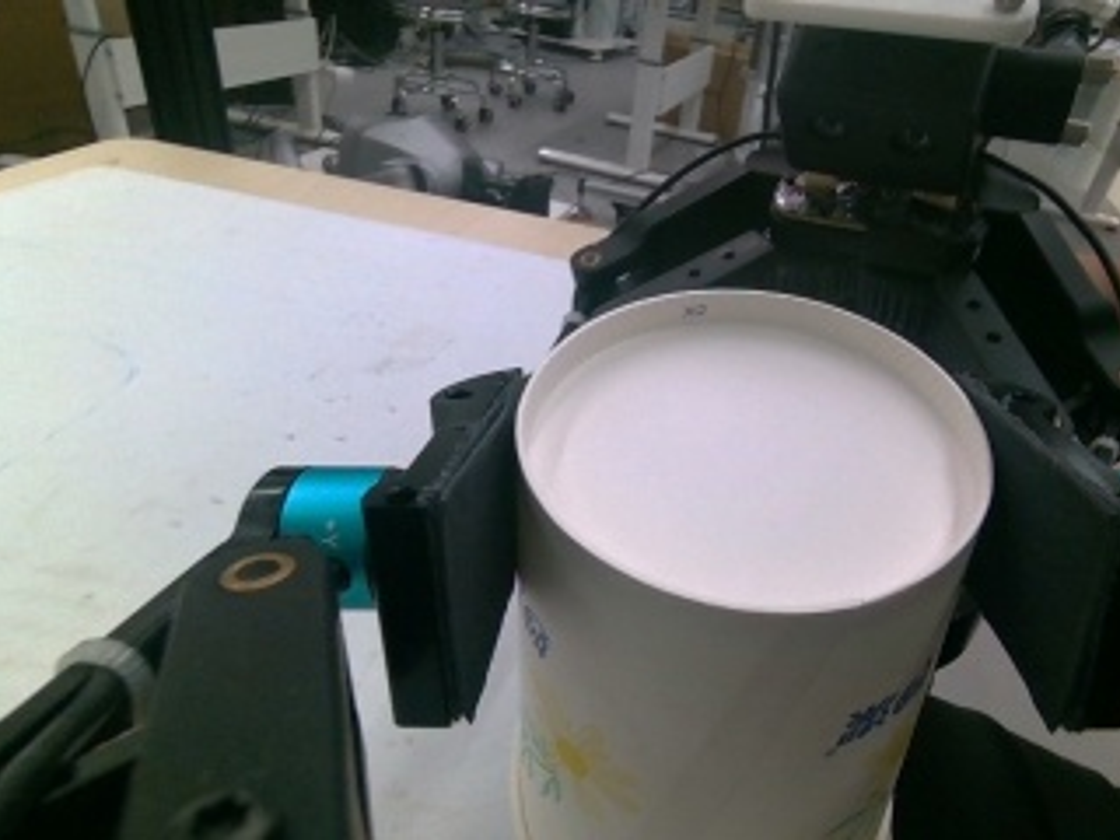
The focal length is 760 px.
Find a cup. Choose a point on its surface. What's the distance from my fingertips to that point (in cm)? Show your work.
Where the fingertips would meet: at (729, 469), depth: about 11.4 cm
Cup: at (754, 446), depth: about 9.4 cm
Ahead = object depth - fingertip depth = 9.4 - 11.4 = -2.0 cm
Right of the fingertips: about 0.1 cm
Down from the fingertips: about -0.4 cm
Straight-line distance = sqrt(ahead^2 + right^2 + down^2) = sqrt((-2.0)^2 + 0.1^2 + (-0.4)^2) = 2.0 cm
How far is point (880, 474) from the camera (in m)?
0.090
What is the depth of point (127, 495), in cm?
26.6
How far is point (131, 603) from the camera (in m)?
0.229
